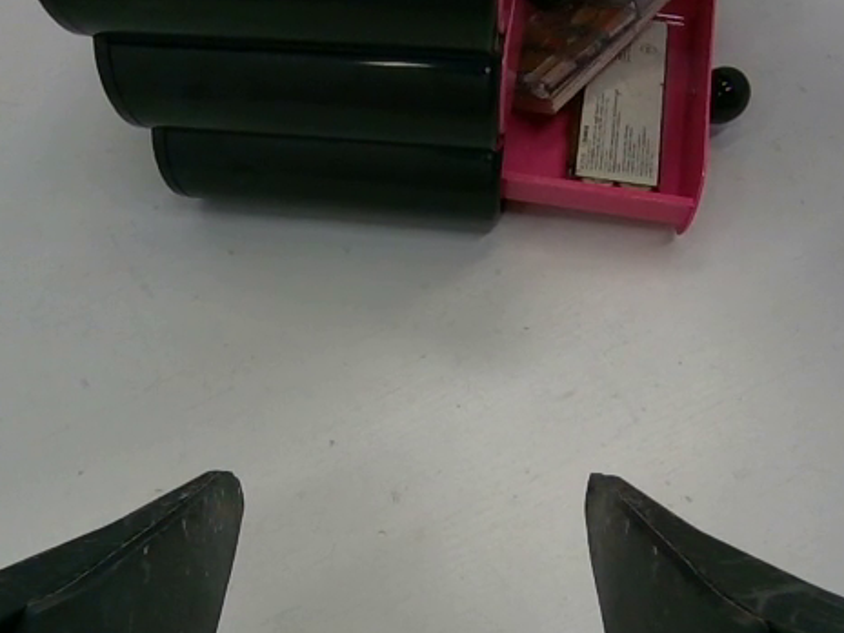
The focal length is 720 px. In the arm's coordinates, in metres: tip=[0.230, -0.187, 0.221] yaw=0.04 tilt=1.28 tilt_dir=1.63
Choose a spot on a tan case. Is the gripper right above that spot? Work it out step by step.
Tan case: at (593, 28)
Where the gripper would land: (454, 612)
Error right in the picture ≈ 0.082 m
Error up in the picture ≈ 0.313 m
Picture right, in the arm's axes = (cos(yaw), sin(yaw)) = (cos(0.04), sin(0.04)) = (0.999, 0.040)
Picture up, in the arm's axes = (-sin(yaw), cos(yaw)) = (-0.040, 0.999)
Move = error right × picture right + error up × picture up = 0.082 × (0.999, 0.040) + 0.313 × (-0.040, 0.999) = (0.069, 0.316) m
Goal = tip + move = (0.230, -0.187) + (0.069, 0.316) = (0.299, 0.129) m
Length of the move = √(0.069² + 0.316²) = 0.323 m
Lined up (within 0.02 m)? 0.323 ≥ 0.02, so no
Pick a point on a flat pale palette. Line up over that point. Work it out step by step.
Flat pale palette: at (648, 79)
Where the gripper would land: (454, 612)
Error right in the picture ≈ 0.113 m
Error up in the picture ≈ 0.291 m
Picture right, in the arm's axes = (cos(yaw), sin(yaw)) = (cos(0.04), sin(0.04)) = (0.999, 0.040)
Picture up, in the arm's axes = (-sin(yaw), cos(yaw)) = (-0.040, 0.999)
Move = error right × picture right + error up × picture up = 0.113 × (0.999, 0.040) + 0.291 × (-0.040, 0.999) = (0.101, 0.295) m
Goal = tip + move = (0.230, -0.187) + (0.101, 0.295) = (0.331, 0.108) m
Length of the move = √(0.101² + 0.295²) = 0.312 m
Lined up to begin with (within 0.02 m)? 0.312 ≥ 0.02, so no
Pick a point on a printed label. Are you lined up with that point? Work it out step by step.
Printed label: at (612, 148)
Where the gripper would land: (454, 612)
Error right in the picture ≈ 0.089 m
Error up in the picture ≈ 0.245 m
Picture right, in the arm's axes = (cos(yaw), sin(yaw)) = (cos(0.04), sin(0.04)) = (0.999, 0.040)
Picture up, in the arm's axes = (-sin(yaw), cos(yaw)) = (-0.040, 0.999)
Move = error right × picture right + error up × picture up = 0.089 × (0.999, 0.040) + 0.245 × (-0.040, 0.999) = (0.079, 0.248) m
Goal = tip + move = (0.230, -0.187) + (0.079, 0.248) = (0.309, 0.061) m
Length of the move = √(0.079² + 0.248²) = 0.260 m
Lined up (within 0.02 m)? 0.260 ≥ 0.02, so no
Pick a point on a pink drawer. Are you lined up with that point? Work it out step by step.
Pink drawer: at (604, 204)
Where the gripper would land: (454, 612)
Error right in the picture ≈ 0.080 m
Error up in the picture ≈ 0.202 m
Picture right, in the arm's axes = (cos(yaw), sin(yaw)) = (cos(0.04), sin(0.04)) = (0.999, 0.040)
Picture up, in the arm's axes = (-sin(yaw), cos(yaw)) = (-0.040, 0.999)
Move = error right × picture right + error up × picture up = 0.080 × (0.999, 0.040) + 0.202 × (-0.040, 0.999) = (0.072, 0.205) m
Goal = tip + move = (0.230, -0.187) + (0.072, 0.205) = (0.302, 0.018) m
Length of the move = √(0.072² + 0.205²) = 0.217 m
Lined up (within 0.02 m)? 0.217 ≥ 0.02, so no
